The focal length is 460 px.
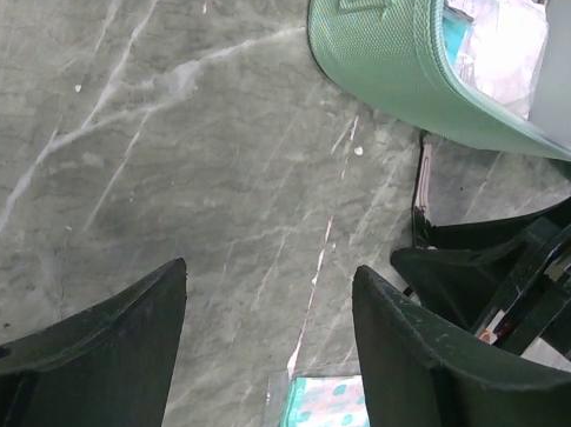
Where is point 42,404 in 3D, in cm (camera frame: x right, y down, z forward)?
(-3.3, 2.6, 6.3)

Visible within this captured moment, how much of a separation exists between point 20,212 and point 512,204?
0.39m

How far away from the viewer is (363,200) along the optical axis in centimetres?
29.8

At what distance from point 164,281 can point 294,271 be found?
0.519ft

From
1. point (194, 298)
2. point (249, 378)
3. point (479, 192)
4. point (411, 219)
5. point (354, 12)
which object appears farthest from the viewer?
point (479, 192)

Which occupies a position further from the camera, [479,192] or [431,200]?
[479,192]

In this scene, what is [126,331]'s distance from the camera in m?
0.09

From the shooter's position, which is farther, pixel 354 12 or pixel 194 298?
pixel 194 298

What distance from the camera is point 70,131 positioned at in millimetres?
186

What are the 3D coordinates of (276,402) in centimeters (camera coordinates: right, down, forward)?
(-0.6, 12.0, 29.1)

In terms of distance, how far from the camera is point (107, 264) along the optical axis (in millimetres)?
207

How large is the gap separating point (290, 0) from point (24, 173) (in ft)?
0.49

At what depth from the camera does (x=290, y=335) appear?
285mm

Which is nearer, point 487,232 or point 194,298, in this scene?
point 194,298

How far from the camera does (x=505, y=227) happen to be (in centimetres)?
29.8

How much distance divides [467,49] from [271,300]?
20.2 cm

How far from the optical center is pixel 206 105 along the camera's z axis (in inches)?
8.65

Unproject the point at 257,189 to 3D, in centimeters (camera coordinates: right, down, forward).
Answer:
(-1.5, -1.3, 24.7)

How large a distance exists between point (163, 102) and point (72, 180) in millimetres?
52

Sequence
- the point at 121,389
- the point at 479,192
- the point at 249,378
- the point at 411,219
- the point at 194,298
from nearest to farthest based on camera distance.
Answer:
the point at 121,389, the point at 194,298, the point at 249,378, the point at 411,219, the point at 479,192

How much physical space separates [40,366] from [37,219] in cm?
13.6

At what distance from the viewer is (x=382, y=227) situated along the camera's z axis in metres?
0.32

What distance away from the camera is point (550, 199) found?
465 millimetres
